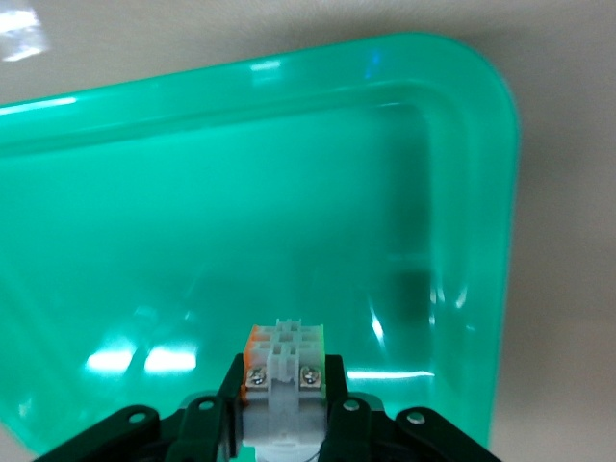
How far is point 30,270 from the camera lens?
234 millimetres

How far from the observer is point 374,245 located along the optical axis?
0.603 ft

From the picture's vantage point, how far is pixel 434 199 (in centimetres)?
16.6

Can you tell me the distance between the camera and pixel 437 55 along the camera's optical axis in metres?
0.13

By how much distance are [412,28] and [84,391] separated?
0.34 metres

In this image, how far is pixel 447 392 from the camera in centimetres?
22.0

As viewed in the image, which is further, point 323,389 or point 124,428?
point 323,389

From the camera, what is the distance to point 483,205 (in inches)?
6.20

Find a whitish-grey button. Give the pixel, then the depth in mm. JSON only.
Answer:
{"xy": [286, 366], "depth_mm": 127}

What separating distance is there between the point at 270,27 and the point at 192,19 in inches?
1.19

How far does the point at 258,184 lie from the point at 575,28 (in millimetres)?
131

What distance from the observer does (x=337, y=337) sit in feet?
0.72

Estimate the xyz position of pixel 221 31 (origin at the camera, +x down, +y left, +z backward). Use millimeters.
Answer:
(-76, 33, -138)

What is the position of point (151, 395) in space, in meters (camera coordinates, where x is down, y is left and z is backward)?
(0.121, 0.121, -0.280)

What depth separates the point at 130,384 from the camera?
279 millimetres

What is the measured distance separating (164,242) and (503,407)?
0.22 metres

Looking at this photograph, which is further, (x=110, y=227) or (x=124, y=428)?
(x=110, y=227)

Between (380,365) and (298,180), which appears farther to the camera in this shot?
(380,365)
